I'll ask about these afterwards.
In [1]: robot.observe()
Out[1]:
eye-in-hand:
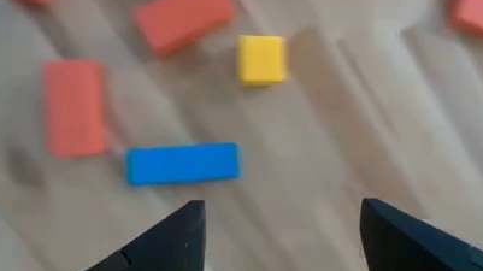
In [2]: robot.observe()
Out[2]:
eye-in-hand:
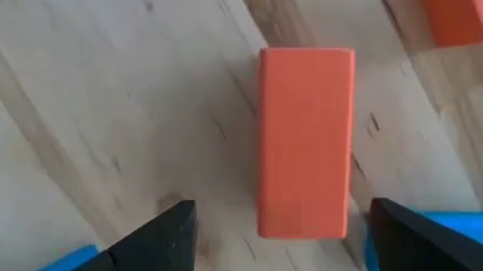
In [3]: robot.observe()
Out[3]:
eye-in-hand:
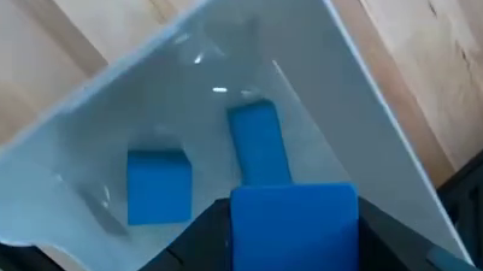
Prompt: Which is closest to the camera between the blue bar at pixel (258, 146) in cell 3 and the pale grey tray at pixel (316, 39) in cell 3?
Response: The pale grey tray

